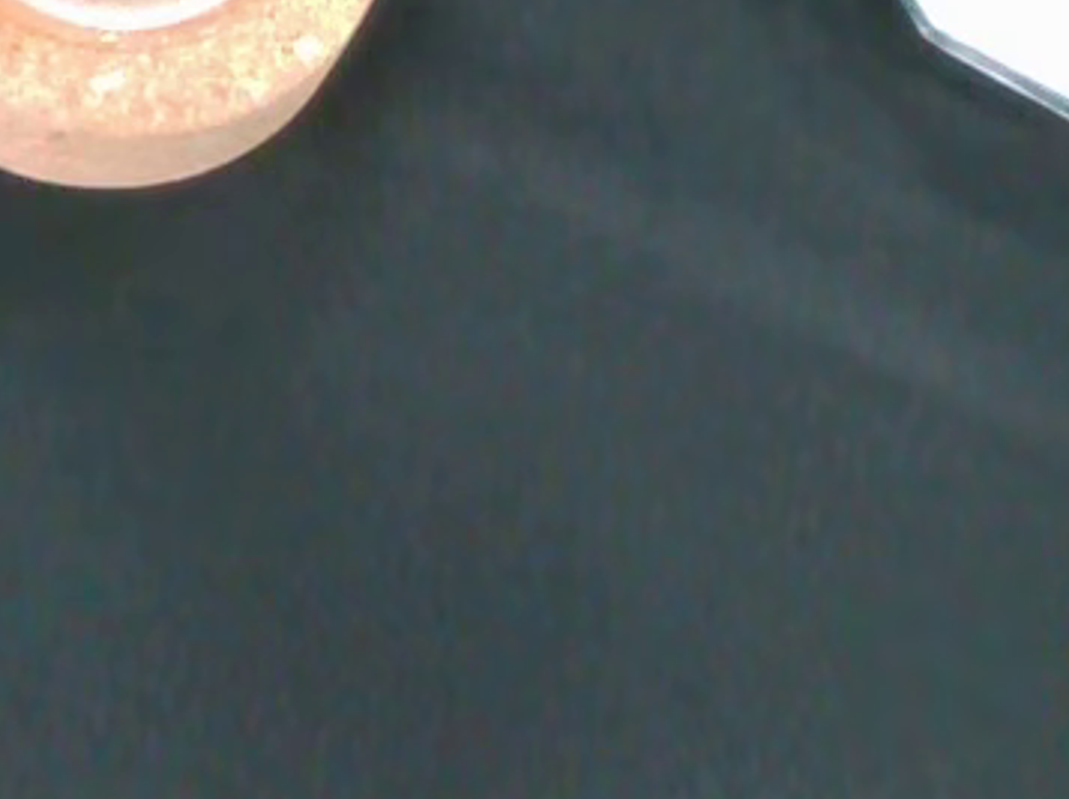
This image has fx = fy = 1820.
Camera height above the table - 26.4 centimetres
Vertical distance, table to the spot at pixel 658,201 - 0.0 centimetres
